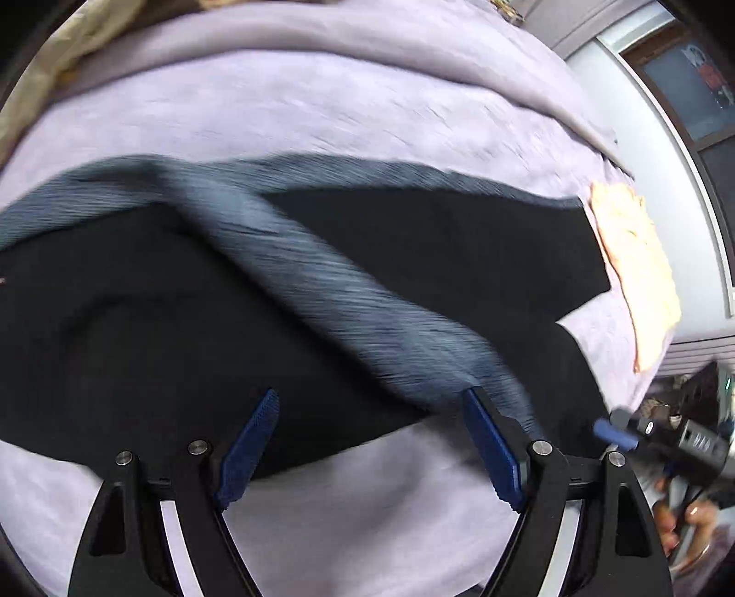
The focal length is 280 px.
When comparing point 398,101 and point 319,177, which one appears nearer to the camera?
point 319,177

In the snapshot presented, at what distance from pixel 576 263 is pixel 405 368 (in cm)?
27.2

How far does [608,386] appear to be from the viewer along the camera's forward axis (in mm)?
267

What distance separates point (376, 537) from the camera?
14.9 cm

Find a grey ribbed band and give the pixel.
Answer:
(331, 294)

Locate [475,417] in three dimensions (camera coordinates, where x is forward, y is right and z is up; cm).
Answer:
(9.2, 3.8, -3.8)

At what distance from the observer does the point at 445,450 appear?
17.4 centimetres

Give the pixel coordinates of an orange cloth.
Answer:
(639,271)

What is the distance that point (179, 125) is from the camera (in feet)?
0.465

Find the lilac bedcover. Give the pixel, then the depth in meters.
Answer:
(322, 115), 0.186 meters

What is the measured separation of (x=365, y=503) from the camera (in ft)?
0.491

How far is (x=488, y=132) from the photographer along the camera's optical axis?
0.834 ft

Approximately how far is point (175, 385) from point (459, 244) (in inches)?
8.02

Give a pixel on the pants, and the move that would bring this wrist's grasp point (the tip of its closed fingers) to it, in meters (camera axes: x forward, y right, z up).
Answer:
(152, 322), offset (-0.011, -0.117, 0.029)

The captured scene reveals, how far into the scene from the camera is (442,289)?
175 mm

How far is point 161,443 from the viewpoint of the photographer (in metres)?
0.109

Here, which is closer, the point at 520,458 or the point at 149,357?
the point at 520,458

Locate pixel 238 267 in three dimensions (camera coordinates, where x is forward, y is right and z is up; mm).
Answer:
(138, -70, 24)

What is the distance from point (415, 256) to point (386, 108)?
149 mm

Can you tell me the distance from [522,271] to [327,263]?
17.2 cm
